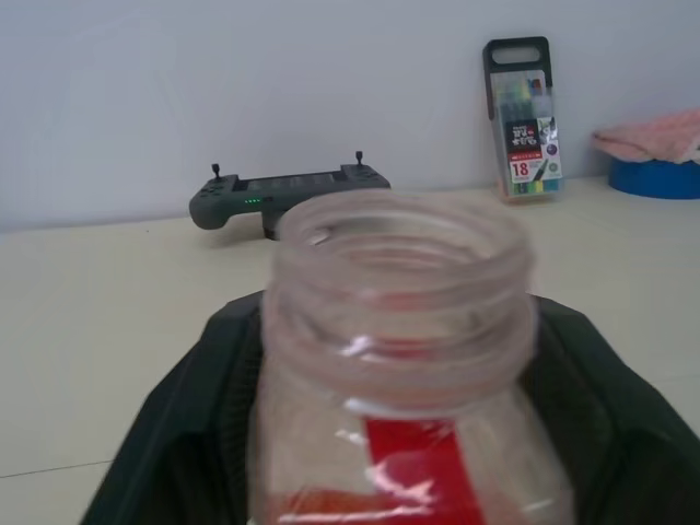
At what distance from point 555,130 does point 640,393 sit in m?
0.548

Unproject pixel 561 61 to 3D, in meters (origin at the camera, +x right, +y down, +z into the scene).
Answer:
(0.288, -0.275, 0.579)

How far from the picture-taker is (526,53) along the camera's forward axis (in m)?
0.548

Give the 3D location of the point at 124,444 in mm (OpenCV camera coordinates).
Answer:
(-32, 25, 60)

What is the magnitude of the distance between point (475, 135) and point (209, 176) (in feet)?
1.208

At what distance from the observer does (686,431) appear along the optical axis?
6.2 cm

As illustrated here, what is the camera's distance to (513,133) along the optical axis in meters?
0.531

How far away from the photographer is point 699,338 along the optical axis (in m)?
0.282

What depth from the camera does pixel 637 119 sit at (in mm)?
620

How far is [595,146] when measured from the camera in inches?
23.04

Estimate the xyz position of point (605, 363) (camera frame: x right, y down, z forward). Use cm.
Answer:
(4.0, 1.6, 6.7)

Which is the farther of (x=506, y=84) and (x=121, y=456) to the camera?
(x=506, y=84)

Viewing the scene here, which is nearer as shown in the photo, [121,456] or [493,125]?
[121,456]

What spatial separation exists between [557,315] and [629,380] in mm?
15

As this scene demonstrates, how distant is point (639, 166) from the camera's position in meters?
0.535

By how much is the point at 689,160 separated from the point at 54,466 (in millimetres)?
655

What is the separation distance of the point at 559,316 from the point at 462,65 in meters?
0.572

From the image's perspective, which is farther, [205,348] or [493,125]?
[493,125]

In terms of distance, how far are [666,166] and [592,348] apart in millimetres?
574

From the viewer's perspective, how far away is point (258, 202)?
46.0 centimetres

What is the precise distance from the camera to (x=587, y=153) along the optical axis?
62.7 centimetres
